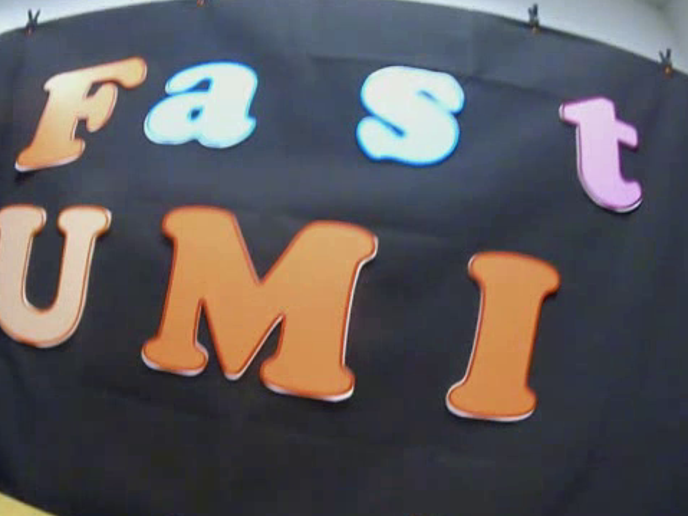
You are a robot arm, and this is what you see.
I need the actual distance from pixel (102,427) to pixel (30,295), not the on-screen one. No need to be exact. 347 millimeters.
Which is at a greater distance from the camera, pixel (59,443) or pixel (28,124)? Pixel (28,124).
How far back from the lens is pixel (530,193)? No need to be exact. 769 millimeters.
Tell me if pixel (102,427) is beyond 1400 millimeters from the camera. No.
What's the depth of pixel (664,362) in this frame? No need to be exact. 705 millimeters.
